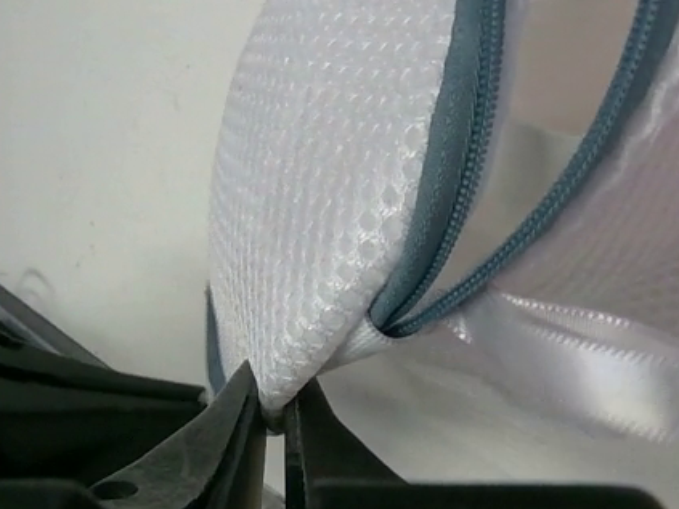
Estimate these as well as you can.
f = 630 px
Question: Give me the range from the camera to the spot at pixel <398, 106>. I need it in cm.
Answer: 10.5 cm

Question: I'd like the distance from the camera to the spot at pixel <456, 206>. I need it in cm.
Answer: 9.6 cm

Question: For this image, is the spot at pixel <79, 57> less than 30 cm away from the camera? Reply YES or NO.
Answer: NO

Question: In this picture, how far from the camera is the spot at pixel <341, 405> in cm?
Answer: 30.3 cm

